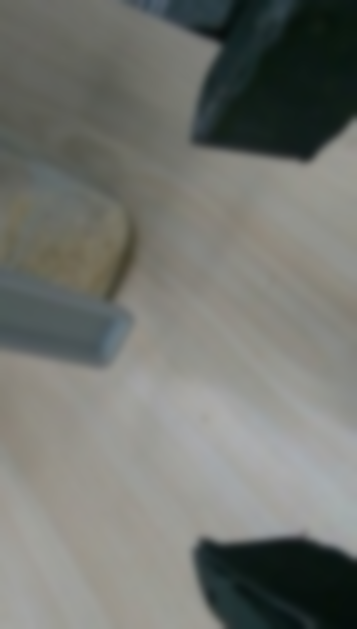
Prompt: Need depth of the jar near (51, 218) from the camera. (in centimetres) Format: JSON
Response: {"answer_cm": 18.2}

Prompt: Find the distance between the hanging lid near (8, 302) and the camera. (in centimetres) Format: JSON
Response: {"answer_cm": 14.6}

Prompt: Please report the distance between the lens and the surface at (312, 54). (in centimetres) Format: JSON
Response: {"answer_cm": 7.5}

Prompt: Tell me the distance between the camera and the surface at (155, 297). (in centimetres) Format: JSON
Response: {"answer_cm": 19.9}

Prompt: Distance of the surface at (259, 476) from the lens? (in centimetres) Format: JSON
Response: {"answer_cm": 15.7}

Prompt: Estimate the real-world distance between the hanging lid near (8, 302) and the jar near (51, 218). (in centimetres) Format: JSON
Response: {"answer_cm": 4.6}

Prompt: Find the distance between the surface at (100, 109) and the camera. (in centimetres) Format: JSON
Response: {"answer_cm": 24.1}

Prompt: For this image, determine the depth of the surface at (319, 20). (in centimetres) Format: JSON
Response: {"answer_cm": 7.0}

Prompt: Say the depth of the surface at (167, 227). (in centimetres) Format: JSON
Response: {"answer_cm": 20.1}

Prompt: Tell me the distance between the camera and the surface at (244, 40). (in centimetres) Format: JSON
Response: {"answer_cm": 7.9}

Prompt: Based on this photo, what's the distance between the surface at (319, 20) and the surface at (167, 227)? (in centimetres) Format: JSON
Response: {"answer_cm": 13.3}

